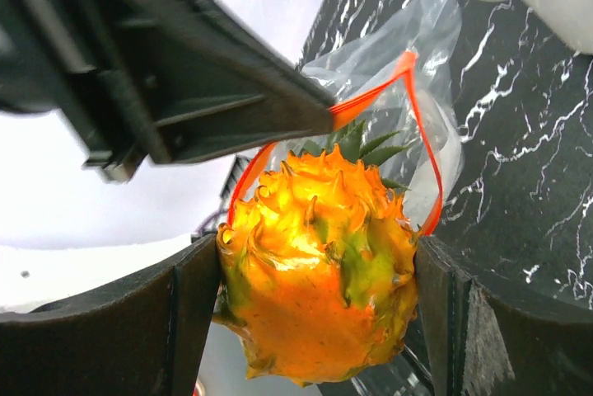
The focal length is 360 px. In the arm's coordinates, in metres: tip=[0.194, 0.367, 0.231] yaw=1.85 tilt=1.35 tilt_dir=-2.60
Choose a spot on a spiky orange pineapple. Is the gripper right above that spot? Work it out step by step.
Spiky orange pineapple: pixel (319, 264)
Spot straight below the gripper: (319, 242)
Gap right in the picture ~ 0.022 m
Gap up in the picture ~ -0.015 m
Picture right, in the arm's axes = (cos(yaw), sin(yaw)) = (cos(1.85), sin(1.85)) = (-0.276, 0.961)
Picture up, in the arm's axes = (-sin(yaw), cos(yaw)) = (-0.961, -0.276)
Move = gap right * picture right + gap up * picture up = 0.022 * (-0.276, 0.961) + (-0.015) * (-0.961, -0.276) = (0.008, 0.025) m
Goal = tip + move = (0.194, 0.367) + (0.008, 0.025) = (0.202, 0.392) m
Length of the move = sqrt(0.008**2 + 0.025**2) = 0.026 m
Lined up (within 0.02 m)? 0.026 >= 0.02, so no
